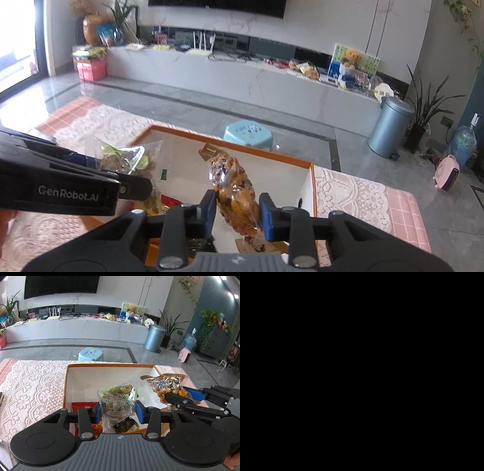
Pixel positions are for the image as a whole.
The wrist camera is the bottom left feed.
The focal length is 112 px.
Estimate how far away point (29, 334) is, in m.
1.230
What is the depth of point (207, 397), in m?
0.139
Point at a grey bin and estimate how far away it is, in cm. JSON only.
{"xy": [154, 338], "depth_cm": 156.5}
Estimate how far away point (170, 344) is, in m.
2.040
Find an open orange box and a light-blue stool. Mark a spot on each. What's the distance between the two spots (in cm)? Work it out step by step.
Open orange box: pixel (104, 365), depth ≈ 34.4 cm
Light-blue stool: pixel (90, 354), depth ≈ 103.7 cm
Gap in the image plane ≈ 29.9 cm
Depth gap = 103.7 - 34.4 = 69.3 cm
Total distance = sqrt(gap in the image plane^2 + depth gap^2) = sqrt(29.9^2 + 69.3^2) = 75.5 cm
